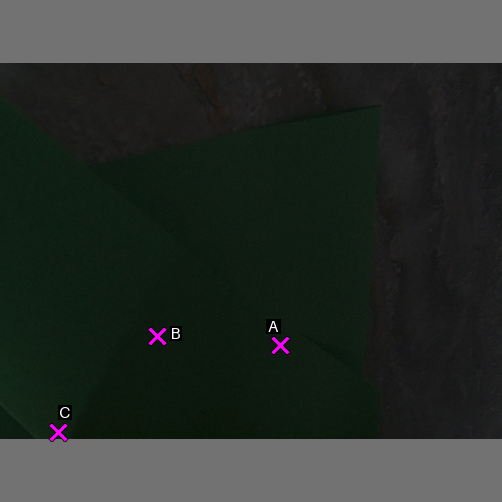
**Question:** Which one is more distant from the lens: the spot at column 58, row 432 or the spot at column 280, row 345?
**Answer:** It's the spot at column 280, row 345.

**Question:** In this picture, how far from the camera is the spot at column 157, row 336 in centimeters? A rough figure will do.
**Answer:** Close to 7 cm.

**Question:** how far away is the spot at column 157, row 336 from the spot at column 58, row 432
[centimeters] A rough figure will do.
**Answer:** About 2 cm, straight-line.

